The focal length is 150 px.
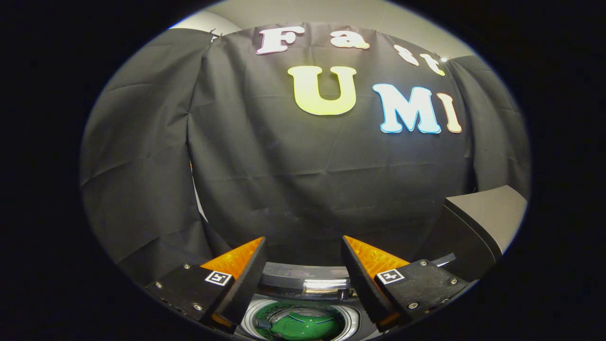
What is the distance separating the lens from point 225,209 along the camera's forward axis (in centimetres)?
60.6

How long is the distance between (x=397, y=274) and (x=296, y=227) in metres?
0.67

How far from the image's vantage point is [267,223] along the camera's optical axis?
669 millimetres

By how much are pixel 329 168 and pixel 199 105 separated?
0.67 metres

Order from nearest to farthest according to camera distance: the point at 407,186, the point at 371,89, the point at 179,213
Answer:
the point at 179,213 < the point at 371,89 < the point at 407,186

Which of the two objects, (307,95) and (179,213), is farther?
(307,95)

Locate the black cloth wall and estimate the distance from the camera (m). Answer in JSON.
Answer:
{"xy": [307, 180], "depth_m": 0.651}

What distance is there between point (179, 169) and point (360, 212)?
0.83 meters

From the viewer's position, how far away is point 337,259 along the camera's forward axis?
0.74 metres

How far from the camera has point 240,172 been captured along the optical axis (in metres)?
0.60

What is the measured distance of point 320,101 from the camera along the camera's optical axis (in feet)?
1.98

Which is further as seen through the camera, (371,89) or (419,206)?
(419,206)

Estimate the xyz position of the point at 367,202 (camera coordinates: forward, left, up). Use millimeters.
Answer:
(682, -280, -141)

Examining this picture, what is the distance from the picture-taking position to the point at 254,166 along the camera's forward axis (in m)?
0.61

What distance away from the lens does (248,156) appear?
0.60 m

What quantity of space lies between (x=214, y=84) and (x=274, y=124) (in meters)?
0.39

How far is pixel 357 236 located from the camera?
2.345 ft

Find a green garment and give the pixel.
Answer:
(303, 327)

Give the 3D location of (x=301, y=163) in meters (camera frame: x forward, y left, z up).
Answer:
(0.636, 0.023, 0.065)
